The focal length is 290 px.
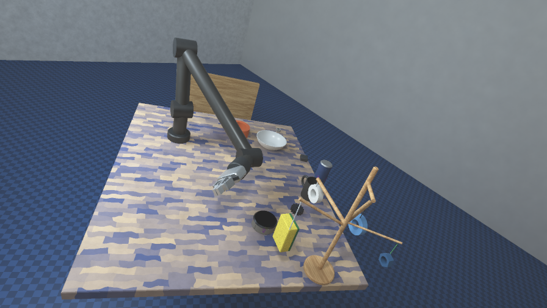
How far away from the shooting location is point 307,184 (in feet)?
3.855

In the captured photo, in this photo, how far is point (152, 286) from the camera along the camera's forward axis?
29.28 inches

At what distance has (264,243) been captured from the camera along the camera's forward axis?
3.135ft

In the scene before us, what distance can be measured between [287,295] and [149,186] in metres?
1.235

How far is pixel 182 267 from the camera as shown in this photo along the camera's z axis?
807mm

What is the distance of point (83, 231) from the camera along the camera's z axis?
1826mm

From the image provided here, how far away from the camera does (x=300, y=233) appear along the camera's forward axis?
3.402ft

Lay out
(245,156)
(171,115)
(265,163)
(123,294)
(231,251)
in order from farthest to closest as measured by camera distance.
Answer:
(265,163)
(171,115)
(245,156)
(231,251)
(123,294)

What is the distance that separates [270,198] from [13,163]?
210.4 cm

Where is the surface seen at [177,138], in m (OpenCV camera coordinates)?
(-0.414, -0.068, 1.270)

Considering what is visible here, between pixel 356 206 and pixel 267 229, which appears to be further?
pixel 267 229

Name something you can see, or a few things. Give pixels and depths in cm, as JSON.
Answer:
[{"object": "bowl", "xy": [271, 140], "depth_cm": 152.4}, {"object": "can", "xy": [323, 170], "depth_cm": 121.8}, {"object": "sponge", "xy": [284, 233], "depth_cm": 83.4}]

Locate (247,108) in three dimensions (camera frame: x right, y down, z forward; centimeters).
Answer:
(-23.6, -41.4, 266.7)

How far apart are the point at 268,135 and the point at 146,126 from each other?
58.6cm

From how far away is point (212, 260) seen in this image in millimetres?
852

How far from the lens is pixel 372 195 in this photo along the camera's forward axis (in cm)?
65.3

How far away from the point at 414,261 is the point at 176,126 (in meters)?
2.186

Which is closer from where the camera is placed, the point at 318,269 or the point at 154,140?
the point at 318,269
